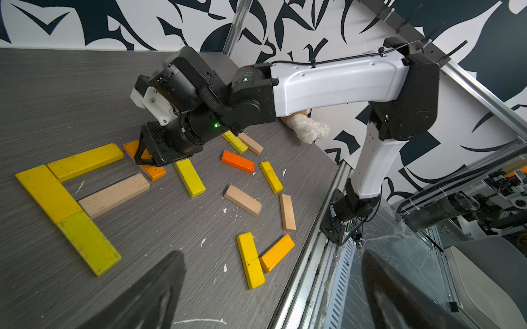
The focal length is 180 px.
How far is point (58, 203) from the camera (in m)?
0.26
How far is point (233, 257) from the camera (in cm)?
35.3
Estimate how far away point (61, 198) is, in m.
0.26
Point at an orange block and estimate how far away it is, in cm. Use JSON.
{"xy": [231, 159], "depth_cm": 47.6}
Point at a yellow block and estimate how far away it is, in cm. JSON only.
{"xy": [70, 167], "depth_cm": 29.0}
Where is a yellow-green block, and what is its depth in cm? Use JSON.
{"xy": [96, 249], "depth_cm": 24.9}
